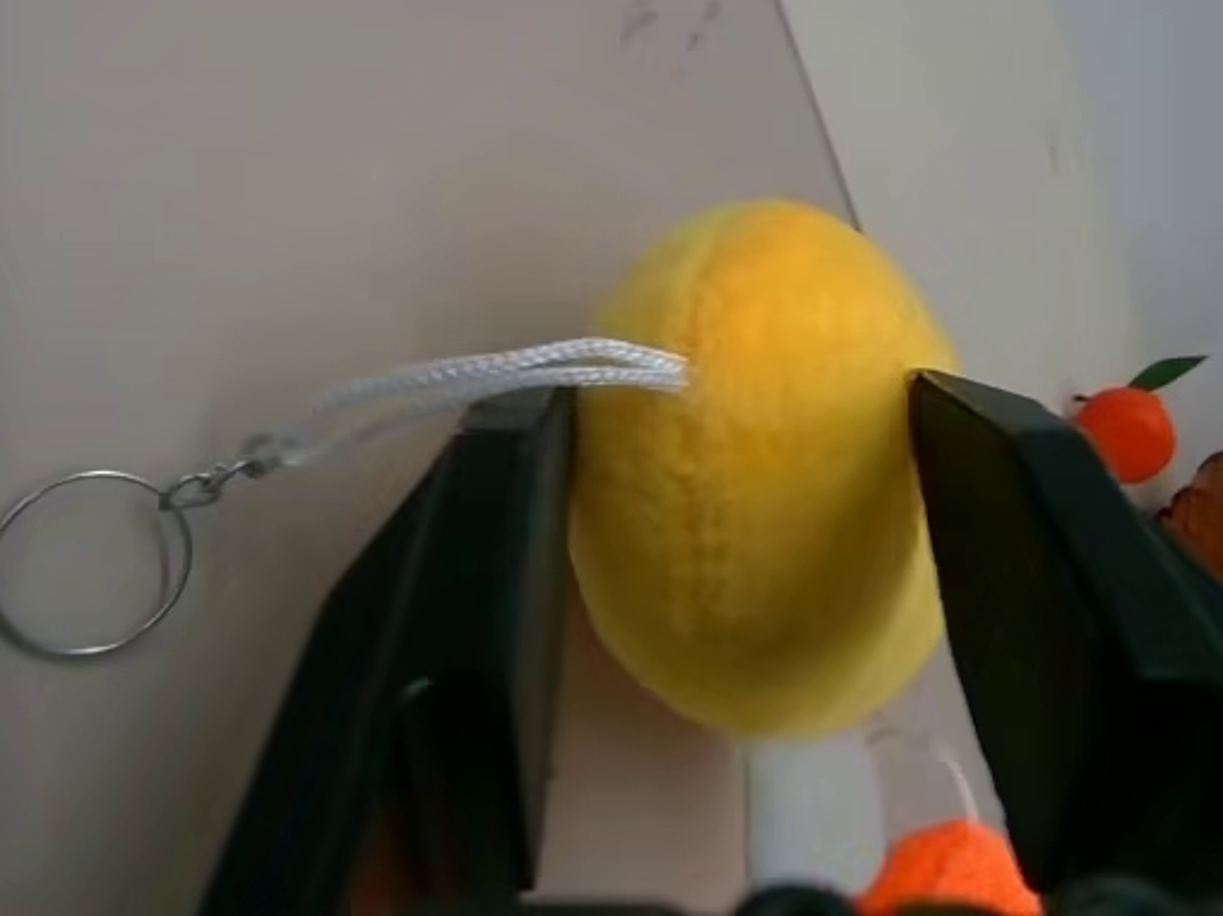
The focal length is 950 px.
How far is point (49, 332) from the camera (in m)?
0.089
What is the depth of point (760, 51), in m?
0.230
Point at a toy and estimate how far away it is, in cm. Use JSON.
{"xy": [746, 537], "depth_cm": 9.3}
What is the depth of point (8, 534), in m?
0.084
